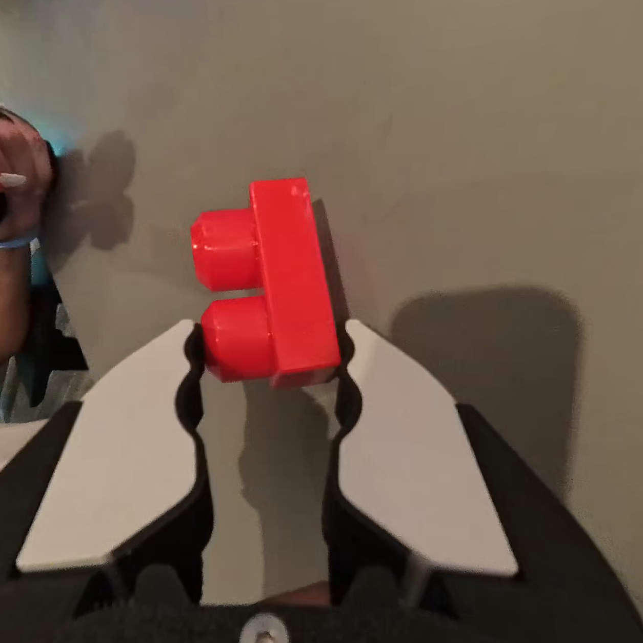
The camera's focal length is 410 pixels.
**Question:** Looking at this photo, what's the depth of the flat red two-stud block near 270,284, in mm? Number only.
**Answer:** 124

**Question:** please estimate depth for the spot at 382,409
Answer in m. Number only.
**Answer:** 0.091

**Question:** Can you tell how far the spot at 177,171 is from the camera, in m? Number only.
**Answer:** 0.216

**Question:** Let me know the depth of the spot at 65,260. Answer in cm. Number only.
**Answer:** 31.6

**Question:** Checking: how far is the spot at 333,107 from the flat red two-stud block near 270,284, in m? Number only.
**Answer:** 0.075

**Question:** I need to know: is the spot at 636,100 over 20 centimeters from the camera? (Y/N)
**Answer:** N.

